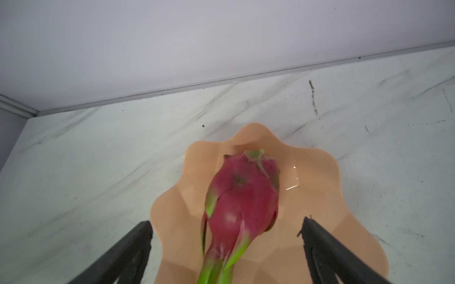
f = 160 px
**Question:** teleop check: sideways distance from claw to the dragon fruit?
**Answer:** 0.016 m right

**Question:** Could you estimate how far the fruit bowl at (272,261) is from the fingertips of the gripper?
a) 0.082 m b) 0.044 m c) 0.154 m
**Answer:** c

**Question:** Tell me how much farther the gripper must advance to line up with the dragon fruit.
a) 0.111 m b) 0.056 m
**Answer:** b

